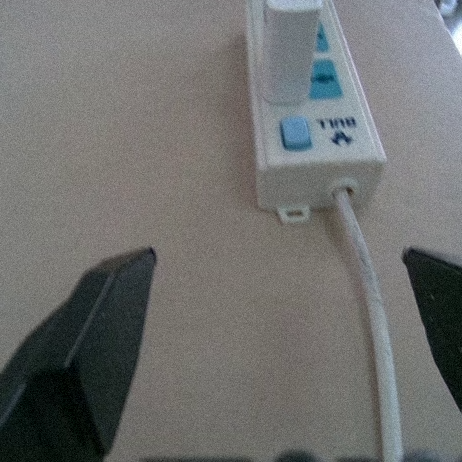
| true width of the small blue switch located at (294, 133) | 0.012 m. |
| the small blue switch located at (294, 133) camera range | 0.168 m. |
